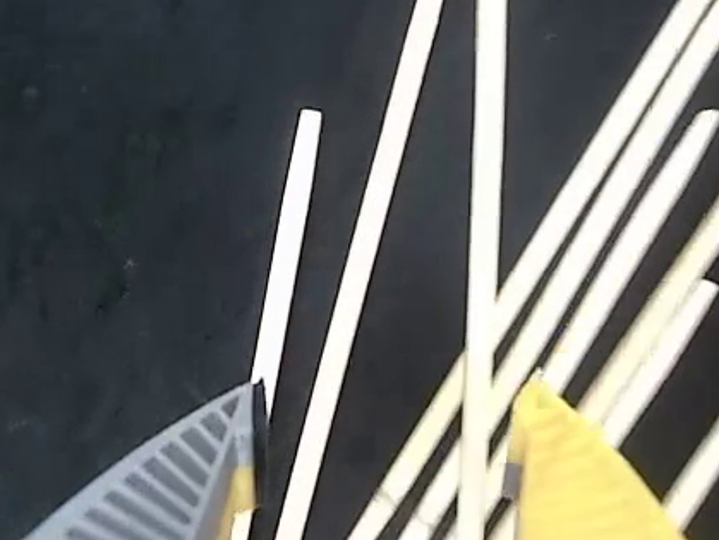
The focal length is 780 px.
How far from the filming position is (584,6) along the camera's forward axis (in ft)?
0.599

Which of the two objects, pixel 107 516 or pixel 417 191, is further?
pixel 417 191

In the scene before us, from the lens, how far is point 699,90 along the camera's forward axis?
188 millimetres

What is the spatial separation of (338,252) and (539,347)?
5.2cm

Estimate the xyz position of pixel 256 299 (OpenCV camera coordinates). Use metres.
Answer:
(-0.023, 0.007, 0.173)

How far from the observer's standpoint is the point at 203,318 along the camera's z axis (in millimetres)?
172

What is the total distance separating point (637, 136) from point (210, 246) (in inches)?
3.97

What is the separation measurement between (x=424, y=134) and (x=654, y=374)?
0.078 meters

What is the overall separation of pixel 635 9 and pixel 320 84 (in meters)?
0.074

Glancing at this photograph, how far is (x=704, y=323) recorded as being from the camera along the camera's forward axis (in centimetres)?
19.0

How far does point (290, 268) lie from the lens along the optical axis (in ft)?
0.571

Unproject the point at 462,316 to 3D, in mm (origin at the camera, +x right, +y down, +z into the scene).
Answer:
(24, 11, 181)

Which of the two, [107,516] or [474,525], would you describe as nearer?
[107,516]

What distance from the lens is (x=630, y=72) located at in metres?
0.185

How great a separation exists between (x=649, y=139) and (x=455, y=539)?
4.03 inches

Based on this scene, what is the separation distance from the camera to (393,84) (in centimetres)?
17.7

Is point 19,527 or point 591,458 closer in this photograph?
point 591,458

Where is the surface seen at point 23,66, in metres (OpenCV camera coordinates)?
(-0.072, -0.044, 0.164)

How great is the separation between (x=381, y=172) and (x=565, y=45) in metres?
0.051

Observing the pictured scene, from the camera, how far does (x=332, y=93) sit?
17.5 centimetres

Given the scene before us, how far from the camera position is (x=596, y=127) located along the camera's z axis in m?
0.184
